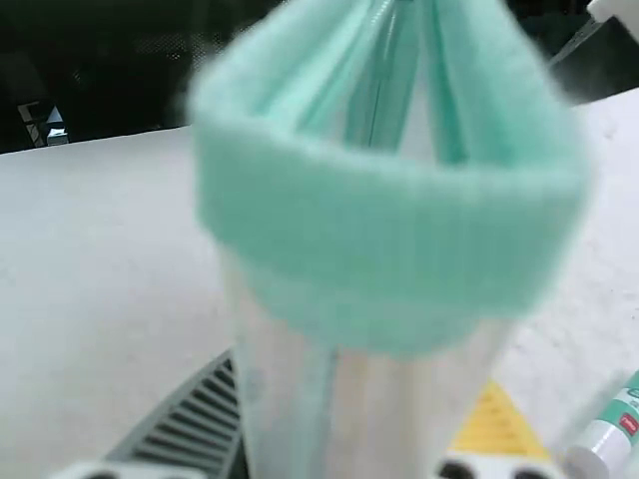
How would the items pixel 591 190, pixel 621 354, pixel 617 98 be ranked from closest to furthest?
1. pixel 621 354
2. pixel 591 190
3. pixel 617 98

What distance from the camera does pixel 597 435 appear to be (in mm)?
228

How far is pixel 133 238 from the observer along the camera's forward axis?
1.099 ft

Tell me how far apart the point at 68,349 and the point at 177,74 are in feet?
1.256

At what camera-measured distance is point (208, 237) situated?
1.105 ft

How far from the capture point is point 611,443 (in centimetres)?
22.7

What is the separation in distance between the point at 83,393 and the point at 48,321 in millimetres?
61

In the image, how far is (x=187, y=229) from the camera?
0.344m

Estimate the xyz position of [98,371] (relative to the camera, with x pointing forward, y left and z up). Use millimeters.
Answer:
(254, 124, -73)

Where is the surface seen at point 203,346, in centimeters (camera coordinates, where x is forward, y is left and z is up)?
(26.6, 6.9, -6.3)

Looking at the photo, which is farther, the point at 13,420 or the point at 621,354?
the point at 621,354

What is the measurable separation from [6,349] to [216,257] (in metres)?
0.133

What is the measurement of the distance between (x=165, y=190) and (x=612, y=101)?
0.505 m

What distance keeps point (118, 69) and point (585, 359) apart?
54.2 cm

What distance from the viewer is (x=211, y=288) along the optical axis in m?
0.300

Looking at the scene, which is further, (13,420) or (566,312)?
(566,312)

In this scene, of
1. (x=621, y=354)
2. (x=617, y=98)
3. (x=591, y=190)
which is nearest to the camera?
(x=621, y=354)

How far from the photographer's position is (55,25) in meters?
0.469

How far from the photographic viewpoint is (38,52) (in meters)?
0.500

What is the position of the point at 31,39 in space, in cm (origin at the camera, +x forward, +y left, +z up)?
(48.3, 30.9, 21.6)

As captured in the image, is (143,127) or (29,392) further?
(143,127)

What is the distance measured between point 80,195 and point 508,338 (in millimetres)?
338

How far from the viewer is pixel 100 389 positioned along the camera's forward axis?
0.805 ft
